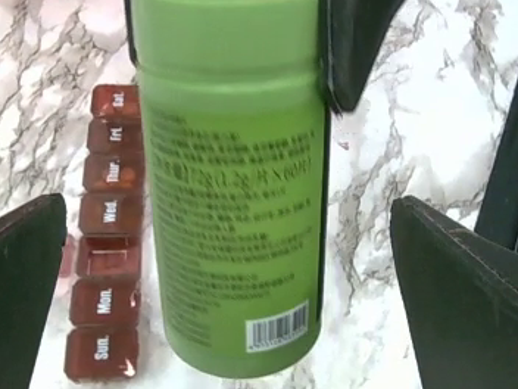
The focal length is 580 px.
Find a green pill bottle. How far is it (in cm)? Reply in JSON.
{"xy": [236, 114], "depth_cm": 12.6}
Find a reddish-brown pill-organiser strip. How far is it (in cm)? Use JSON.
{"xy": [108, 264], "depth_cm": 34.7}
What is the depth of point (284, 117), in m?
0.129
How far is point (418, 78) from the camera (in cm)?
47.7
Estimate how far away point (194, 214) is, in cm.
13.8
